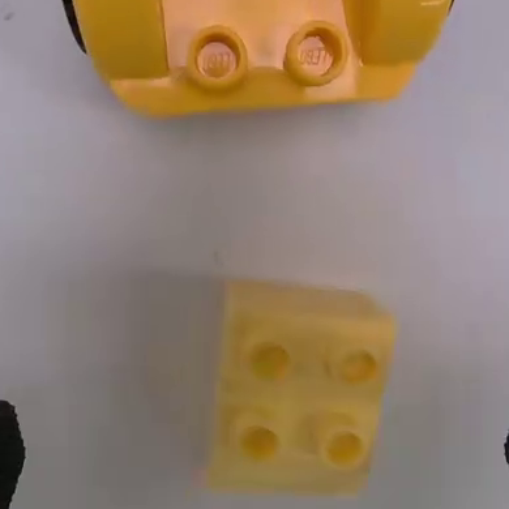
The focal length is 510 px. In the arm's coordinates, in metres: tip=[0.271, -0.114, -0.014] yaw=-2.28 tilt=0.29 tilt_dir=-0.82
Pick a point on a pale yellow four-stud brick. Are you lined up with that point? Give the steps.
Pale yellow four-stud brick: at (299, 390)
Spot straight below the gripper: (266, 426)
Offset right in the image ≈ 0.006 m
Offset up in the image ≈ 0.005 m
Image right, in the arm's axes = (cos(yaw), sin(yaw)) = (cos(-2.28), sin(-2.28)) = (-0.651, -0.759)
Image up, in the arm's axes = (-sin(yaw), cos(yaw)) = (0.759, -0.651)
Move = offset right × image right + offset up × image up = 0.006 × (-0.651, -0.759) + 0.005 × (0.759, -0.651) = (0.000, -0.008) m
Goal = tip + move = (0.271, -0.114) + (0.000, -0.008) = (0.271, -0.122) m
Distance to move = √(0.000² + (-0.008)²) = 0.008 m
Lined up (within 0.02 m)? 0.008 < 0.02, so yes
